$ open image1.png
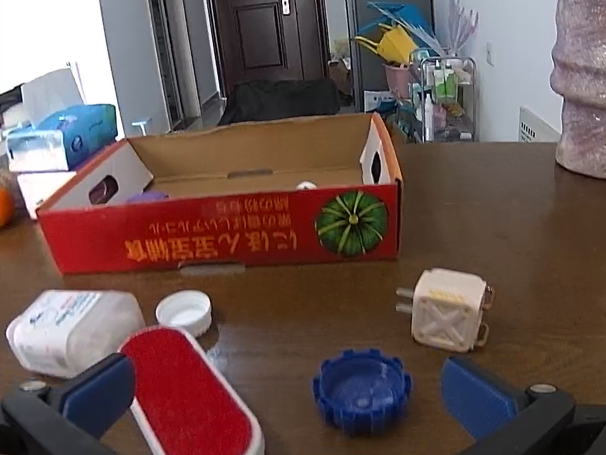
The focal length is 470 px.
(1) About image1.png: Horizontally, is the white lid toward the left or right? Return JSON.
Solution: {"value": "left"}
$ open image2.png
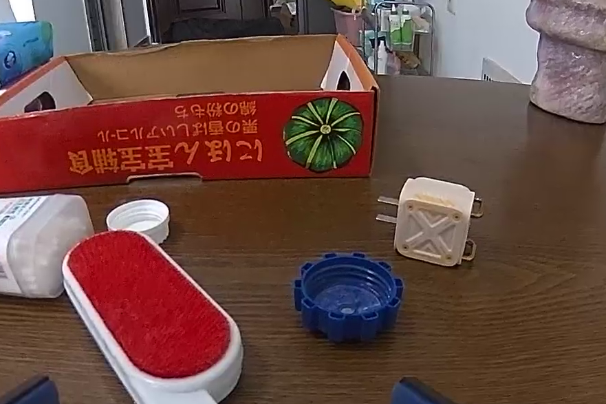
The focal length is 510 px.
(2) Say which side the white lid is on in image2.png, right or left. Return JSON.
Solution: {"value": "left"}
